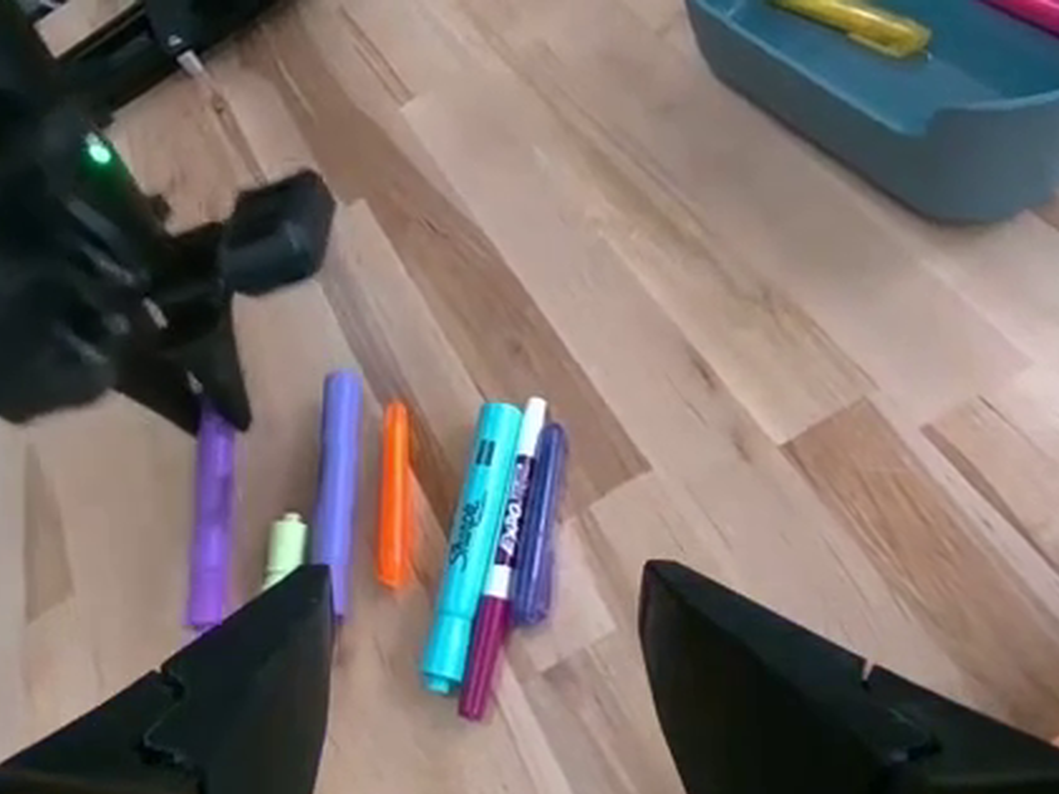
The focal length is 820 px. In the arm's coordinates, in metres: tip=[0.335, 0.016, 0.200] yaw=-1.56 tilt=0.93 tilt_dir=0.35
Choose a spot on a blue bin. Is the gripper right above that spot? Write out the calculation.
Blue bin: pixel (972, 124)
Where the gripper would land: (700, 781)
Error right in the picture: about 0.126 m
Error up in the picture: about 0.189 m
Picture right, in the arm's axes = (cos(yaw), sin(yaw)) = (cos(-1.56), sin(-1.56)) = (0.011, -1.000)
Picture up, in the arm's axes = (-sin(yaw), cos(yaw)) = (1.000, 0.011)
Move = error right * picture right + error up * picture up = 0.126 * (0.011, -1.000) + 0.189 * (1.000, 0.011) = (0.190, -0.124) m
Goal = tip + move = (0.335, 0.016) + (0.190, -0.124) = (0.525, -0.108) m
Distance to move = sqrt(0.190^2 + (-0.124)^2) = 0.227 m
Lined up (within 0.02 m)? 0.227 >= 0.02, so no
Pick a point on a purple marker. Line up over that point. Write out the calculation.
Purple marker: pixel (344, 389)
Where the gripper would land: (700, 781)
Error right in the picture: about -0.132 m
Error up in the picture: about 0.177 m
Picture right, in the arm's axes = (cos(yaw), sin(yaw)) = (cos(-1.56), sin(-1.56)) = (0.011, -1.000)
Picture up, in the arm's axes = (-sin(yaw), cos(yaw)) = (1.000, 0.011)
Move = error right * picture right + error up * picture up = -0.132 * (0.011, -1.000) + 0.177 * (1.000, 0.011) = (0.176, 0.134) m
Goal = tip + move = (0.335, 0.016) + (0.176, 0.134) = (0.511, 0.150) m
Distance to move = sqrt(0.176^2 + 0.134^2) = 0.221 m
Lined up already (within 0.02 m)? 0.221 >= 0.02, so no
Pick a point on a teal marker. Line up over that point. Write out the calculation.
Teal marker: pixel (485, 490)
Where the gripper would land: (700, 781)
Error right in the picture: about -0.065 m
Error up in the picture: about 0.113 m
Picture right, in the arm's axes = (cos(yaw), sin(yaw)) = (cos(-1.56), sin(-1.56)) = (0.011, -1.000)
Picture up, in the arm's axes = (-sin(yaw), cos(yaw)) = (1.000, 0.011)
Move = error right * picture right + error up * picture up = -0.065 * (0.011, -1.000) + 0.113 * (1.000, 0.011) = (0.112, 0.066) m
Goal = tip + move = (0.335, 0.016) + (0.112, 0.066) = (0.447, 0.082) m
Distance to move = sqrt(0.112^2 + 0.066^2) = 0.130 m
Lined up already (within 0.02 m)? 0.130 >= 0.02, so no
